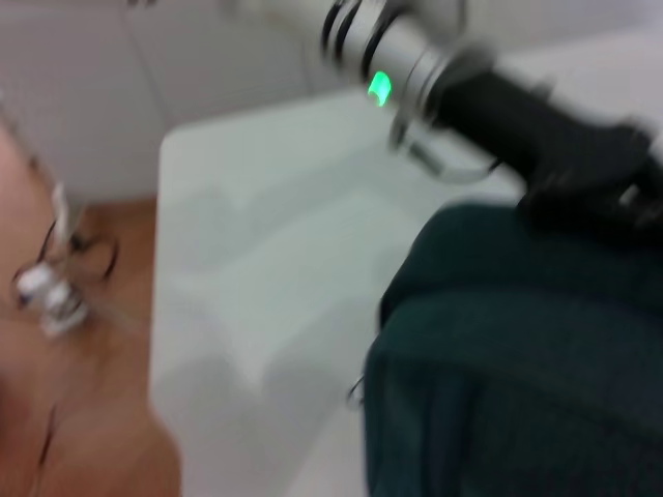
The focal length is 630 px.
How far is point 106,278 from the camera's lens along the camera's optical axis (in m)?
1.56

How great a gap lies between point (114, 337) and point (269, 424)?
1.10 metres

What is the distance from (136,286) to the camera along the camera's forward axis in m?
1.53

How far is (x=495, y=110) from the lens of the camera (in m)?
0.32

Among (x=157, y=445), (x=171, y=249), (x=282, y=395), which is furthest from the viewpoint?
(x=157, y=445)

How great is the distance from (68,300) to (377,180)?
102.9 centimetres

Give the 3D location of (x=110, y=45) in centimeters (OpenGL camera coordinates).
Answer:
(-48.1, 43.4, -133.5)

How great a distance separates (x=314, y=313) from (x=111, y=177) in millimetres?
1312

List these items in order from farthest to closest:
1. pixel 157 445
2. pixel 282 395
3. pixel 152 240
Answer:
pixel 152 240 → pixel 157 445 → pixel 282 395

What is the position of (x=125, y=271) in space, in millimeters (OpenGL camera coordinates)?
(-530, -53, -1570)

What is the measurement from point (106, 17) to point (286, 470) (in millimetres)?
1164

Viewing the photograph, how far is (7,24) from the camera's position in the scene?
1.30 meters

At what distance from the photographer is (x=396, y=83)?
0.35 metres

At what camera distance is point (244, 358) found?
46.9 centimetres

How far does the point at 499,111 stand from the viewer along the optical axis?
32.0cm

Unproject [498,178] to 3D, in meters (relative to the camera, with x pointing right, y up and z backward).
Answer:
(0.150, 0.067, -0.588)

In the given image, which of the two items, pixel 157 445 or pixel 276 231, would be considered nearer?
pixel 276 231

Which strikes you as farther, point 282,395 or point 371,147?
point 371,147

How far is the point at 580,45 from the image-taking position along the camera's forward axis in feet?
2.44

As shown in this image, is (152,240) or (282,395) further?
(152,240)

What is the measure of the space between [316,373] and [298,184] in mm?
223

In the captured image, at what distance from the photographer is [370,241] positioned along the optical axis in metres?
0.54

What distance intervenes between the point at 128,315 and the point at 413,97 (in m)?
1.26
